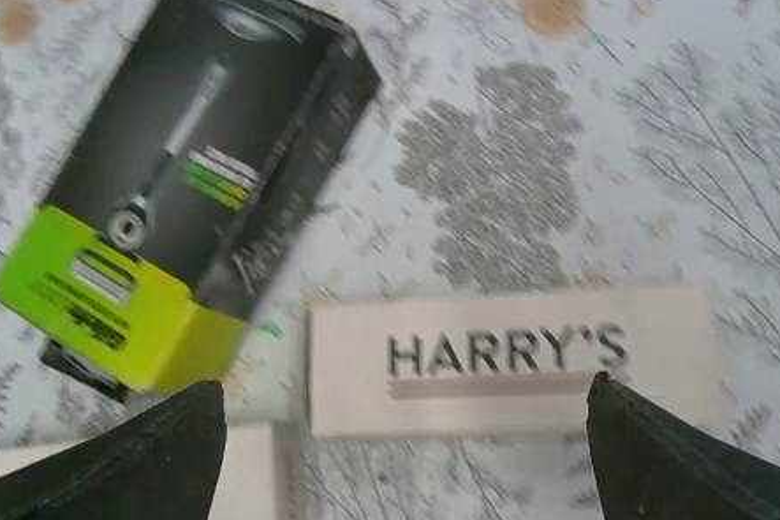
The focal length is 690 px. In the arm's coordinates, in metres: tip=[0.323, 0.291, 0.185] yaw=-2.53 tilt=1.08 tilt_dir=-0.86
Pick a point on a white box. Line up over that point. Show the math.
White box: at (449, 365)
Spot straight below the gripper: (468, 421)
Offset right in the image ≈ -0.007 m
Offset up in the image ≈ 0.023 m
Image right, in the arm's axes = (cos(yaw), sin(yaw)) = (cos(-2.53), sin(-2.53)) = (-0.819, -0.574)
Image up, in the arm's axes = (-sin(yaw), cos(yaw)) = (0.574, -0.819)
Move = offset right × image right + offset up × image up = -0.007 × (-0.819, -0.574) + 0.023 × (0.574, -0.819) = (0.019, -0.015) m
New position = tip + move = (0.323, 0.291) + (0.019, -0.015) = (0.342, 0.276) m
Length of the move = √(0.019² + (-0.015)²) = 0.024 m
Lined up before moving (within 0.02 m)? 0.024 ≥ 0.02, so no
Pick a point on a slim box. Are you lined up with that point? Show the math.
Slim box: at (178, 201)
Spot straight below the gripper: (468, 421)
Offset right in the image ≈ -0.123 m
Offset up in the image ≈ 0.093 m
Image right, in the arm's axes = (cos(yaw), sin(yaw)) = (cos(-2.53), sin(-2.53)) = (-0.819, -0.574)
Image up, in the arm's axes = (-sin(yaw), cos(yaw)) = (0.574, -0.819)
Move = offset right × image right + offset up × image up = -0.123 × (-0.819, -0.574) + 0.093 × (0.574, -0.819) = (0.154, -0.006) m
New position = tip + move = (0.323, 0.291) + (0.154, -0.006) = (0.477, 0.285) m
Length of the move = √(0.154² + (-0.006)²) = 0.154 m
Lined up (within 0.02 m)? 0.154 ≥ 0.02, so no
